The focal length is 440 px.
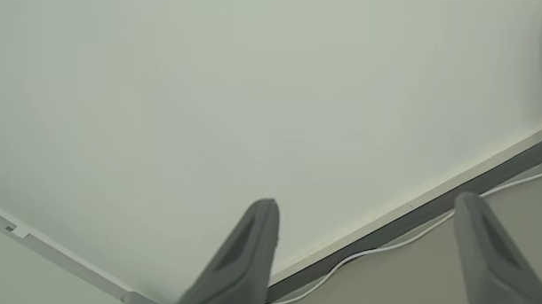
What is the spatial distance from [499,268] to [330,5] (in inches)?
23.86

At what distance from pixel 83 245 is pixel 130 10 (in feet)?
1.779

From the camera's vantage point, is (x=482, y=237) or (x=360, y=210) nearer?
(x=482, y=237)

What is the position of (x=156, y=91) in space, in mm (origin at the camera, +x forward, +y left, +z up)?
(766, 180, 98)

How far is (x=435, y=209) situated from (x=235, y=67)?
0.457m

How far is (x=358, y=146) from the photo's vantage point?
0.767 metres

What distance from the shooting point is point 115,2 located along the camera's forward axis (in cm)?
69.2

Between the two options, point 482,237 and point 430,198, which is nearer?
point 482,237

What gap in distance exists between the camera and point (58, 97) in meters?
0.803

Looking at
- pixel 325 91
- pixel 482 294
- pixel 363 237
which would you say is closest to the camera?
pixel 482 294

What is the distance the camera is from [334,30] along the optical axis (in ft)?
2.153

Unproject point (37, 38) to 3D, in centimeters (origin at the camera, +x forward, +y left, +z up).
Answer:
(74.7, 34.5, 17.1)

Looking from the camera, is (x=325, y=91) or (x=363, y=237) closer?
(x=325, y=91)

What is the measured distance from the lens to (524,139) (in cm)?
70.5

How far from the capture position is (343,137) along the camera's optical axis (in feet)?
2.497

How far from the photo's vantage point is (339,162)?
792 millimetres

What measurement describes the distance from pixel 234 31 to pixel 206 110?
0.150 meters

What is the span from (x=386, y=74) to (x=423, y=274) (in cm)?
38.6

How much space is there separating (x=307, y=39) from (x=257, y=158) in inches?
9.64

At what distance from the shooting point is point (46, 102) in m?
0.813

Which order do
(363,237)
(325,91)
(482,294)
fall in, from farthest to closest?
(363,237) > (325,91) > (482,294)

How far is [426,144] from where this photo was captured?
74.4 cm

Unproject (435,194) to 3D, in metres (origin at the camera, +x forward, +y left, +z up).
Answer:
(0.796, -0.311, -0.080)
